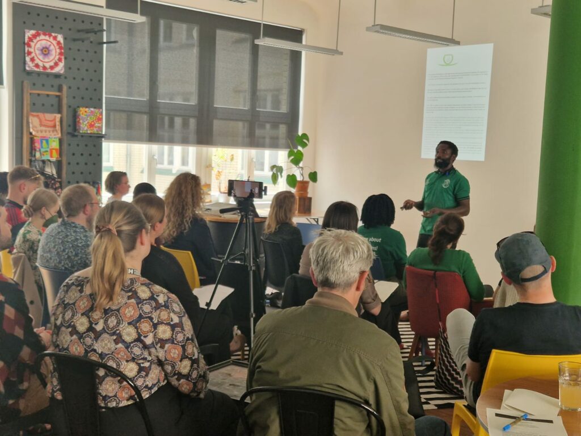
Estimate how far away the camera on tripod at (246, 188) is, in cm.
461.3
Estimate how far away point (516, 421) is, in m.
1.641
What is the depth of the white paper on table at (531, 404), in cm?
178.6
